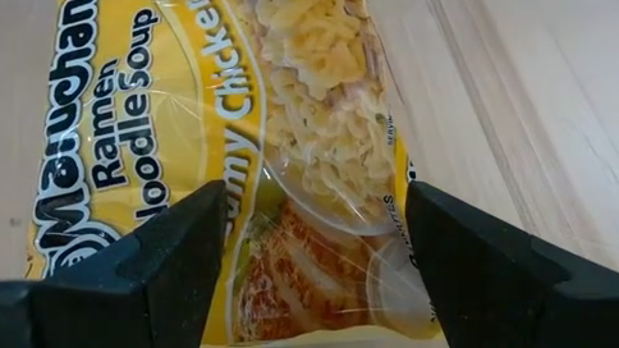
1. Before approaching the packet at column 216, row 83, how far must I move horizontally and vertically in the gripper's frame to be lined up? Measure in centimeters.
Left: 2.7 centimeters, then up: 2.7 centimeters.
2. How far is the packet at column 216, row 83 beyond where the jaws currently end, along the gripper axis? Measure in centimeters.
1.6 centimeters.
